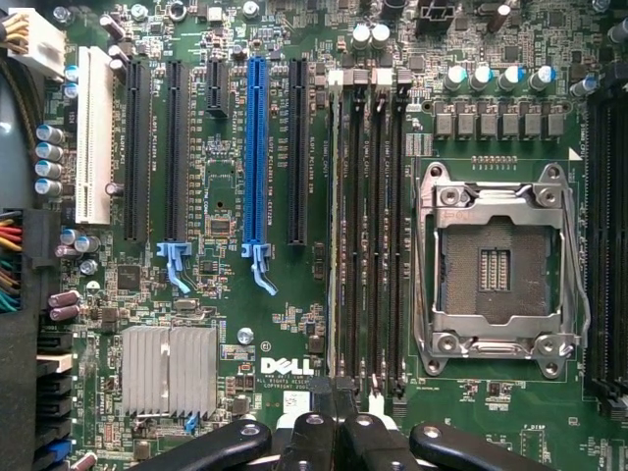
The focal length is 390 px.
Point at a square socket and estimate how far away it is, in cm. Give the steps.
Position in the image: (494, 261)
Edges: (494, 358), (497, 183)
Size in the image = sqrt((497 - 494)**2 + (358 - 183)**2) = 175 px
Real size ~ 8.4 cm
Depth = focal length * real size / size in the image = 390 * 8.4 / 175 = 18.7 cm
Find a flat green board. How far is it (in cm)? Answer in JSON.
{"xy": [295, 324], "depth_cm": 19.4}
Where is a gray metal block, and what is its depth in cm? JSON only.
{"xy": [168, 367], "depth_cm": 18.9}
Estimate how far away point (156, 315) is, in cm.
19.8
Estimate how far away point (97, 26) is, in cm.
20.1
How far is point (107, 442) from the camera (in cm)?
19.8
